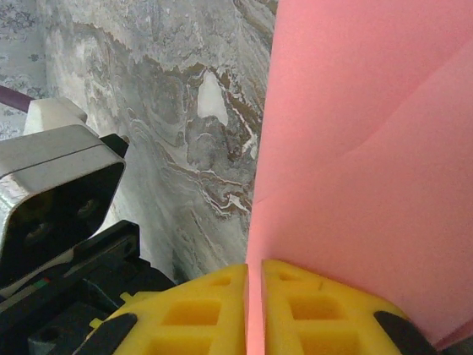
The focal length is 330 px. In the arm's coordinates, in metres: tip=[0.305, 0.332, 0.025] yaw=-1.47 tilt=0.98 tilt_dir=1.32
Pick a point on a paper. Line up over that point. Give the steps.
Paper: at (387, 144)
Spot straight below the gripper: (267, 273)
Offset right in the picture ≈ 0.034 m
Offset up in the picture ≈ 0.042 m
Picture right, in the arm's axes = (cos(yaw), sin(yaw)) = (cos(-1.47), sin(-1.47)) = (0.101, -0.995)
Picture up, in the arm's axes = (-sin(yaw), cos(yaw)) = (0.995, 0.101)
Move = offset right · picture right + offset up · picture up = 0.034 · (0.101, -0.995) + 0.042 · (0.995, 0.101) = (0.045, -0.030) m
Target = tip + move = (0.305, 0.332) + (0.045, -0.030) = (0.350, 0.302) m
Length of the move = √(0.045² + (-0.030)²) = 0.054 m
Lined up to begin with (within 0.02 m)? 0.054 ≥ 0.02, so no
